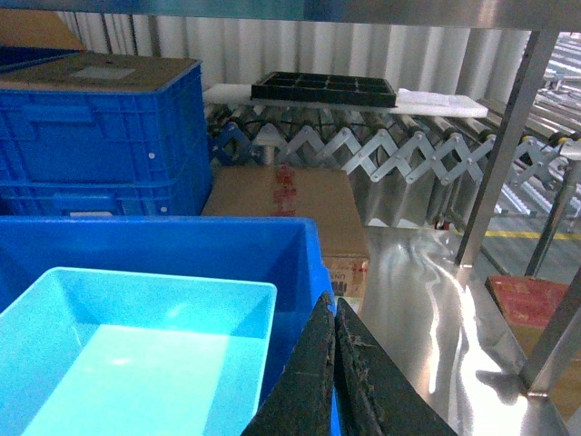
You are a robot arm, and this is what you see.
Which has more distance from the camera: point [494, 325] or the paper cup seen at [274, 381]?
The camera can't see the paper cup from here.
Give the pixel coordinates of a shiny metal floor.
[427, 282]
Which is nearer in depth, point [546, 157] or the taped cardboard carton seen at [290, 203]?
the taped cardboard carton seen at [290, 203]
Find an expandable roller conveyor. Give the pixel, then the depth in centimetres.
[363, 146], 110.4 centimeters
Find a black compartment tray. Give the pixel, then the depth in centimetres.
[324, 88], 122.1 centimeters
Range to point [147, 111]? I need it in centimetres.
59.2 centimeters
